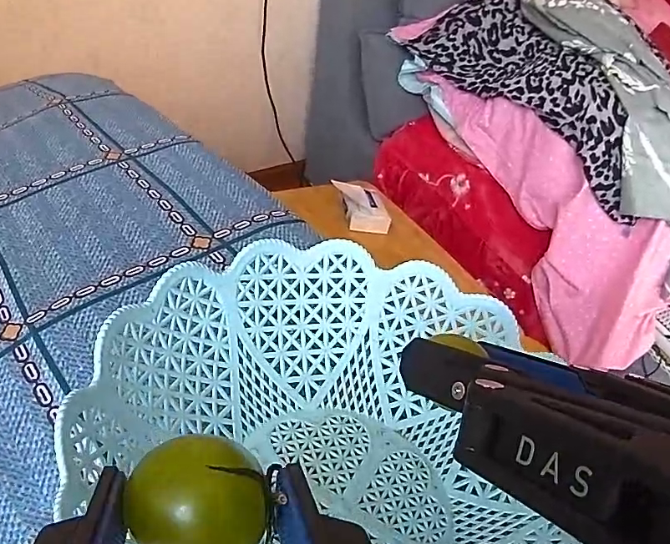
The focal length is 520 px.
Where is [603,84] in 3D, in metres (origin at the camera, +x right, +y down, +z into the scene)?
(0.632, -0.434, 1.005)

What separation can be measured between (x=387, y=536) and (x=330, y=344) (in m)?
0.095

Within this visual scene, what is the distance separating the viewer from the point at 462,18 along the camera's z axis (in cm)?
133.3

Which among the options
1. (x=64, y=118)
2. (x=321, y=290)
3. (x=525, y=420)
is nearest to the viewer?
(x=525, y=420)

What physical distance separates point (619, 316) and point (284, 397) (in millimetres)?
1001

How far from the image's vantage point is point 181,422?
0.192m

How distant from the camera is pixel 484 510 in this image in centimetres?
20.8

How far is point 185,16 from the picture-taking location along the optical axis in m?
1.172

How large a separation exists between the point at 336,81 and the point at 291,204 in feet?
1.851

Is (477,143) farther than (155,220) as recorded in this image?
Yes

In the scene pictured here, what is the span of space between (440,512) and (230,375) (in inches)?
4.47

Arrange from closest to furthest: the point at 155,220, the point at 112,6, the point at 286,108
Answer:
1. the point at 155,220
2. the point at 112,6
3. the point at 286,108

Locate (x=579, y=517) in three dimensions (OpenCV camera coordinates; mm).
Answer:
(46, 40, 77)

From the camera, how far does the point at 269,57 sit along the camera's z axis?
1426 millimetres

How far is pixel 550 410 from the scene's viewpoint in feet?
0.285

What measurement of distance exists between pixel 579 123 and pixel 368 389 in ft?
3.367

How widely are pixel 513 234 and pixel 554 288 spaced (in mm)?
172

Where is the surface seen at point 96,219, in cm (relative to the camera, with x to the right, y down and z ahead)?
(-15.3, -3.8, 31.0)

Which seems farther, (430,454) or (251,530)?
(430,454)

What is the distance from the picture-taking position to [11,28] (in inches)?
34.78

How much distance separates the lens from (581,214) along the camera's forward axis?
1.044m

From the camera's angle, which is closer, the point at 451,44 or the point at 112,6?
the point at 112,6

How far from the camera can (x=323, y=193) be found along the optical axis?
121.6 centimetres
